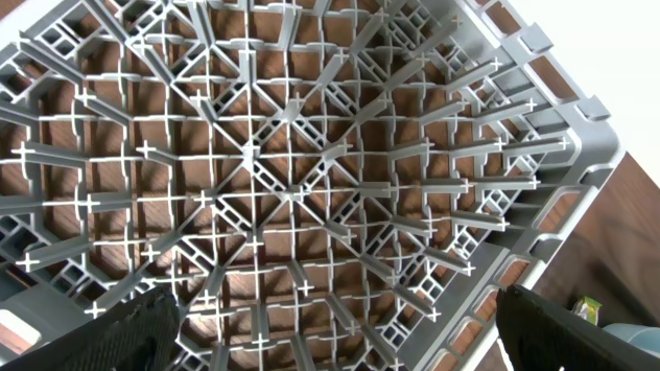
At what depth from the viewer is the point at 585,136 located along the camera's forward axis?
36.9 centimetres

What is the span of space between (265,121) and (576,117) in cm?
33.3

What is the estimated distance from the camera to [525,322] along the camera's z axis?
0.253 feet

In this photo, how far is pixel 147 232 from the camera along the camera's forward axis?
0.33 metres

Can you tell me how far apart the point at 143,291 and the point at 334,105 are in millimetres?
266

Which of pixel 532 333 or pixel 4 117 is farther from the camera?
pixel 4 117

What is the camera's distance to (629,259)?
18.39 inches

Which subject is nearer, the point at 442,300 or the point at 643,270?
the point at 442,300

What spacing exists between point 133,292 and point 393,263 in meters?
0.26

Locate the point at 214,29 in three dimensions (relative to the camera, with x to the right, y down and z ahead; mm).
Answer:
(-116, -157, 341)

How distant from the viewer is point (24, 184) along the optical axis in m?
0.31

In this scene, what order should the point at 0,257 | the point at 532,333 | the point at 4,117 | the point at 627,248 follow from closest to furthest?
the point at 532,333, the point at 4,117, the point at 0,257, the point at 627,248

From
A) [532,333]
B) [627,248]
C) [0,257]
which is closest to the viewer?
[532,333]

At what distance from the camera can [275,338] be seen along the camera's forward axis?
1.162 feet

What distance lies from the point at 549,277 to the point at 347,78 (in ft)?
1.19

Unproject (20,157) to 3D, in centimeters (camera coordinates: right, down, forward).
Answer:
(-27.9, -2.5, 30.6)

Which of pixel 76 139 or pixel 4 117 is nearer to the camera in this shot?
pixel 4 117

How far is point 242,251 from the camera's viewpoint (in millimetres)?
349

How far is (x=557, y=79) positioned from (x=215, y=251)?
0.40m

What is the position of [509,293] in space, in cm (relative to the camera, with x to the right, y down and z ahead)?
(4.6, 2.8, 8.6)

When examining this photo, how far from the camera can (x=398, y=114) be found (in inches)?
15.09

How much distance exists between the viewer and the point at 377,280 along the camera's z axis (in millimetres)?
376

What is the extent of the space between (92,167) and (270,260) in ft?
0.63
